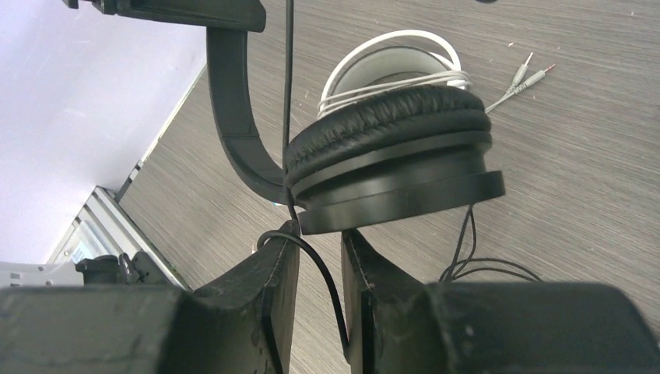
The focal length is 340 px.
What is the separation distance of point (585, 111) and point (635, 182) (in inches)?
3.31

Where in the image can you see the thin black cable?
[323,269]

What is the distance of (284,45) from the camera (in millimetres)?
555

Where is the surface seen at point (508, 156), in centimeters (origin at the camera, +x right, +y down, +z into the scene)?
(19.7, -3.8, 36.2)

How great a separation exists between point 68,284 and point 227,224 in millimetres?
198

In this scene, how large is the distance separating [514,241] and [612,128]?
146 mm

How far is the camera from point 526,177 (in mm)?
348

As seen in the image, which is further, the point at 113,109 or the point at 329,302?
the point at 113,109

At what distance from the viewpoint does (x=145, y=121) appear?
67.5 centimetres

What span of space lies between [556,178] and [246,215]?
38.3 centimetres

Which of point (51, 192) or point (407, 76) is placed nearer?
point (407, 76)

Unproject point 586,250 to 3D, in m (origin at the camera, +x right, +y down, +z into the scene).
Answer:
(0.243, 0.055, 0.310)

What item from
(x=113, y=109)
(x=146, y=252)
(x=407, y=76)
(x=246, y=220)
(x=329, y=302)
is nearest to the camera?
(x=329, y=302)

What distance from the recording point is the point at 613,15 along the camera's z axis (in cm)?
35.6

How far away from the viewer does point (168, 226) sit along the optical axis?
1.807ft

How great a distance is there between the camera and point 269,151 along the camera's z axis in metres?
0.504

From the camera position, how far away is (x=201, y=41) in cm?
67.9

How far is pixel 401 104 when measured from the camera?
9.6 cm
